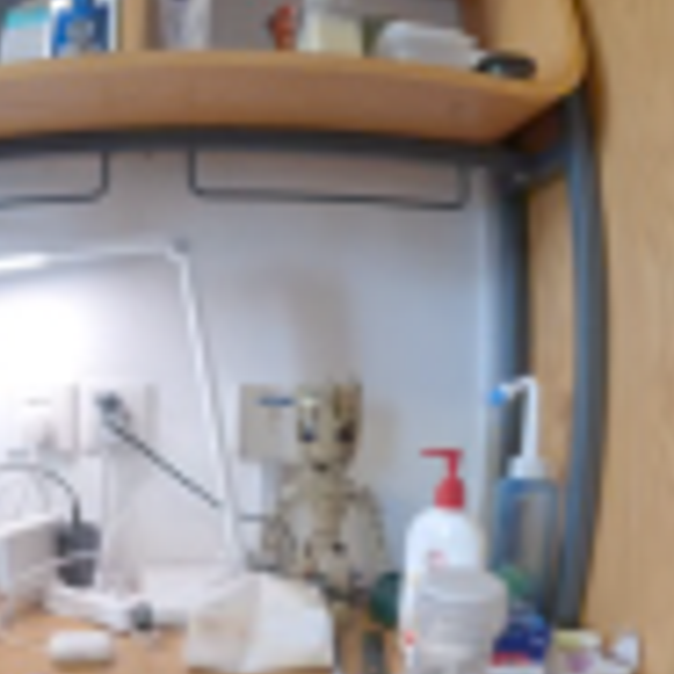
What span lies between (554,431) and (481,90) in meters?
0.38

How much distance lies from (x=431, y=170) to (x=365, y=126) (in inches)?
5.42

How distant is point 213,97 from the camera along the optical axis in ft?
1.96

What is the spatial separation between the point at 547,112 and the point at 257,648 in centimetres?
65.5

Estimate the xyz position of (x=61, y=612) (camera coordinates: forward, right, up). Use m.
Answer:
(0.597, -0.294, -0.299)

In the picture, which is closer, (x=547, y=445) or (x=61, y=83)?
(x=61, y=83)

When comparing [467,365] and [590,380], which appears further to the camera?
[467,365]

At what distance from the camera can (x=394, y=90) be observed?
593mm

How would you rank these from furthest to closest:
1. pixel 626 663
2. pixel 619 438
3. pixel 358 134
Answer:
pixel 358 134
pixel 619 438
pixel 626 663

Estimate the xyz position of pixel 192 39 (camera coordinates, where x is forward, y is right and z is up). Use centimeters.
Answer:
(60.2, -13.3, 31.7)

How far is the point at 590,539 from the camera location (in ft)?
2.03

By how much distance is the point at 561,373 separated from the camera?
0.71 metres

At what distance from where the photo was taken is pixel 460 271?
2.576ft

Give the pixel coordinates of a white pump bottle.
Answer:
[452, 561]

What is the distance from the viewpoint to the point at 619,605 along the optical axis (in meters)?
0.56

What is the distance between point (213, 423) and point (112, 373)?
0.13 metres

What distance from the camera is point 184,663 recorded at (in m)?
0.55

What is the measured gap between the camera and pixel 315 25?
0.63m
